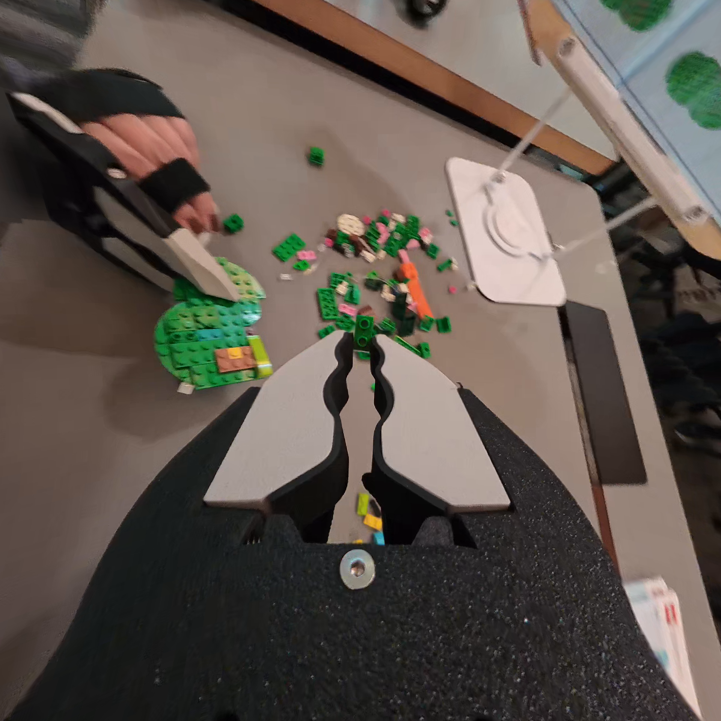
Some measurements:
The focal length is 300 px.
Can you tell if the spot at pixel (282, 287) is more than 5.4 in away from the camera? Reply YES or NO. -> YES.
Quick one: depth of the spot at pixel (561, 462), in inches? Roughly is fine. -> 14 in.
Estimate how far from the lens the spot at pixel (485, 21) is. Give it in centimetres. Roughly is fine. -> 50 cm.
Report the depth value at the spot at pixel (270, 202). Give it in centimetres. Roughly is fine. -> 31 cm.
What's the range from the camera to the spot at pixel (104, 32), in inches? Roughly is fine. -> 11 in.
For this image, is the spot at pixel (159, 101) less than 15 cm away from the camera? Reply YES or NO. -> NO.
